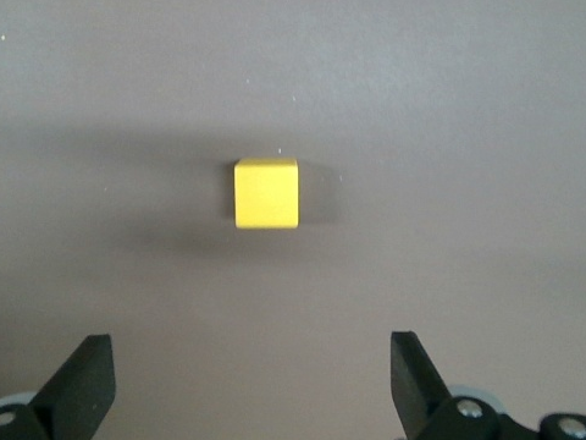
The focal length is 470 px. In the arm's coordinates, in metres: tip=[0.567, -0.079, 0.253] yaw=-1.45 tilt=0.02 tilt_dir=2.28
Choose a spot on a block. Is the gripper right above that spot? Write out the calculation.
Block: pixel (265, 181)
Spot straight below the gripper: (272, 211)
Error right in the picture ≈ -0.005 m
Error up in the picture ≈ 0.024 m
Picture right, in the arm's axes = (cos(yaw), sin(yaw)) = (cos(-1.45), sin(-1.45)) = (0.121, -0.993)
Picture up, in the arm's axes = (-sin(yaw), cos(yaw)) = (0.993, 0.121)
Move = error right * picture right + error up * picture up = -0.005 * (0.121, -0.993) + 0.024 * (0.993, 0.121) = (0.023, 0.008) m
Target = tip + move = (0.567, -0.079) + (0.023, 0.008) = (0.590, -0.071) m
Length of the move = sqrt(0.023^2 + 0.008^2) = 0.024 m
Lined up (within 0.02 m)? 0.024 >= 0.02, so no
